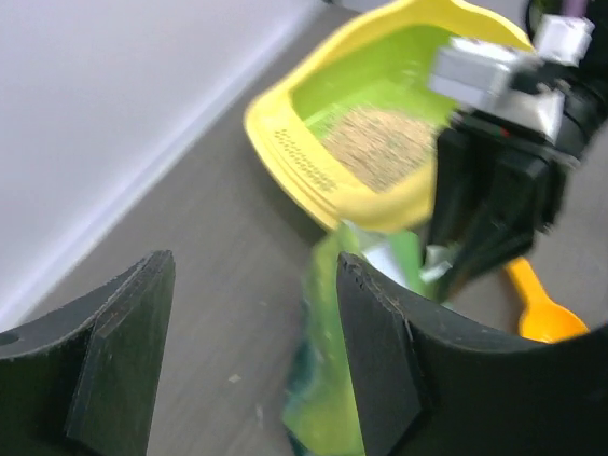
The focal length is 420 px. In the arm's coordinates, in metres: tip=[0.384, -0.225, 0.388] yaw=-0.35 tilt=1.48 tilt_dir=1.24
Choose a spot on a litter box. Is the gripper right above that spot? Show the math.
Litter box: at (279, 126)
Going straight down, the gripper lands at: (315, 420)
Offset right in the image ≈ -0.015 m
Offset up in the image ≈ 0.331 m
Image right, in the arm's axes = (cos(yaw), sin(yaw)) = (cos(-0.35), sin(-0.35)) = (0.939, -0.343)
Image up, in the arm's axes = (-sin(yaw), cos(yaw)) = (0.343, 0.939)
Move = offset right · image right + offset up · image up = -0.015 · (0.939, -0.343) + 0.331 · (0.343, 0.939) = (0.099, 0.316) m
New position = tip + move = (0.384, -0.225) + (0.099, 0.316) = (0.483, 0.091) m
Length of the move = √(0.099² + 0.316²) = 0.331 m
Lined up (within 0.02 m)? 0.331 ≥ 0.02, so no
